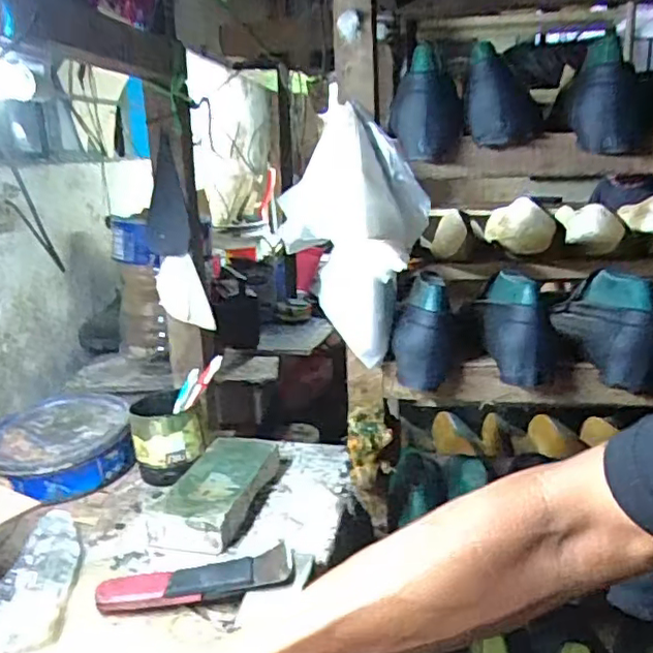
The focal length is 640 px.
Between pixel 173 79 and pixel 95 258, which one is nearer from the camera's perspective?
pixel 173 79

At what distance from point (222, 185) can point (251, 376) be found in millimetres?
997

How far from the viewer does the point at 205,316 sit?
92.1 centimetres

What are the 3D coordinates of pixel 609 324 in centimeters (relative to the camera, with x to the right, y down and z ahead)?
(29.9, -0.2, 66.7)

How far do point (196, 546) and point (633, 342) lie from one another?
492 millimetres

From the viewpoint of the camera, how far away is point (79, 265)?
1.29m

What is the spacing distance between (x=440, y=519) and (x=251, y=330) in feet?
2.91

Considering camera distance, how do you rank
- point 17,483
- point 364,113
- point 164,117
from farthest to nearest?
point 164,117 > point 17,483 > point 364,113

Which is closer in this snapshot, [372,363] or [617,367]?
[617,367]

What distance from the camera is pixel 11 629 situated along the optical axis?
0.56 m

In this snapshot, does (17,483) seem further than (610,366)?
Yes

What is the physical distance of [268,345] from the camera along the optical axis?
1.28 meters

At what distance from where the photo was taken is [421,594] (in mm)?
373

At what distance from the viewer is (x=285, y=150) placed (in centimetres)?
241.1

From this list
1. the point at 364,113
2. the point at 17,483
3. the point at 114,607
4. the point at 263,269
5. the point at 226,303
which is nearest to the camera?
the point at 114,607

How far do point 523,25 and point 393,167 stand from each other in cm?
163.6

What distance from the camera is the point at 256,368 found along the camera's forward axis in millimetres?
1151

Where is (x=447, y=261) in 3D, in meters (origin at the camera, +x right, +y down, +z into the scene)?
(0.203, -0.108, 1.060)

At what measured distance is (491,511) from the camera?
37.6 centimetres

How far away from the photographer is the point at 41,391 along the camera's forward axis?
1162mm

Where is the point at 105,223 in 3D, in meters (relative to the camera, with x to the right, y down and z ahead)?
(-0.457, -0.214, 1.329)

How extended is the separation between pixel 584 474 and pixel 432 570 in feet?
0.34

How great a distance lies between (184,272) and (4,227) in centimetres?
37.5
